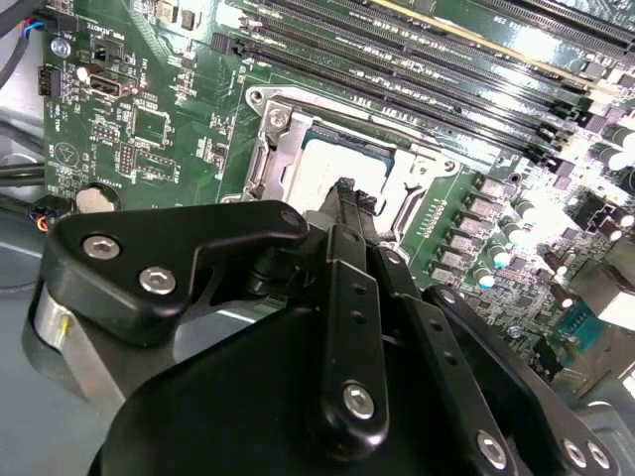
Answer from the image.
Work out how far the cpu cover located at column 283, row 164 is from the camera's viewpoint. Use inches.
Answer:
7.2 in.
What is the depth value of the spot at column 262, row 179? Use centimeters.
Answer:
18.8 cm.
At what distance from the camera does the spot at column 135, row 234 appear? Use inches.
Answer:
3.1 in.
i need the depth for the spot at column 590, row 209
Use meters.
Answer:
0.184 m.
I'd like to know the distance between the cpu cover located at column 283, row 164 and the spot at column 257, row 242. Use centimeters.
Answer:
9.0 cm.
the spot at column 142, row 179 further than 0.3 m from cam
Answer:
No.
